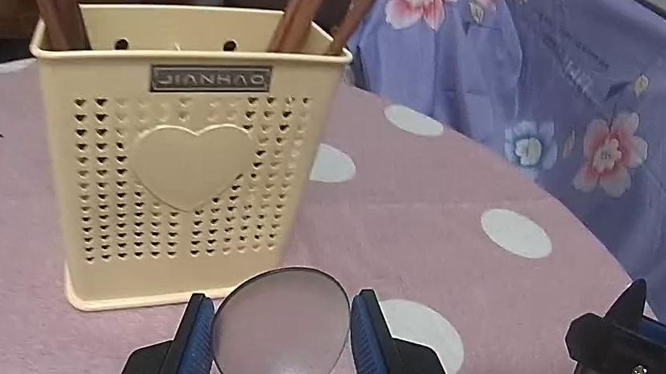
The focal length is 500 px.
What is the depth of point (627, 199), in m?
0.666
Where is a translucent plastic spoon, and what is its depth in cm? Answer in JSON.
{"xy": [284, 323], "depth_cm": 12.4}
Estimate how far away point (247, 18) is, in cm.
26.4
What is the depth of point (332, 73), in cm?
22.4
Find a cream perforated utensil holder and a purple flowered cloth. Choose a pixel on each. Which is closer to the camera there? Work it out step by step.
Cream perforated utensil holder: at (185, 135), depth ≈ 21.6 cm
Purple flowered cloth: at (660, 174), depth ≈ 61.6 cm
Depths: 21.6 < 61.6
Closer: cream perforated utensil holder
